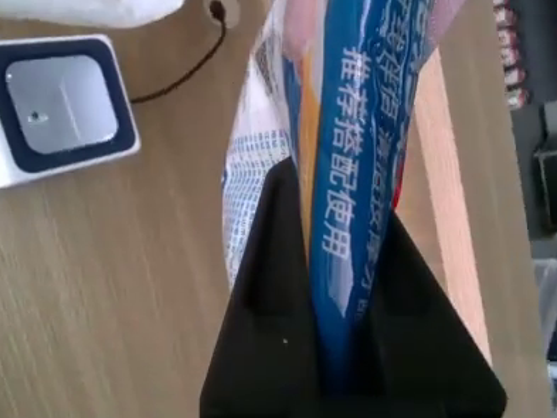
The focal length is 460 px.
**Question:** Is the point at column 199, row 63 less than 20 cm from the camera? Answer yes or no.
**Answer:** No.

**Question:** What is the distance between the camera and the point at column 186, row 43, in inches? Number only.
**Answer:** 18.1

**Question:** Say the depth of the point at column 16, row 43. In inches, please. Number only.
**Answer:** 12.3

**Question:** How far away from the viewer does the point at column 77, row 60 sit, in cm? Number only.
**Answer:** 34.3

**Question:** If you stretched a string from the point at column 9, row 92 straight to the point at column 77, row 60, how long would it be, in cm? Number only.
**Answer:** 5.7

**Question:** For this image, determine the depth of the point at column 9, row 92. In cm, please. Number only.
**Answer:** 31.2

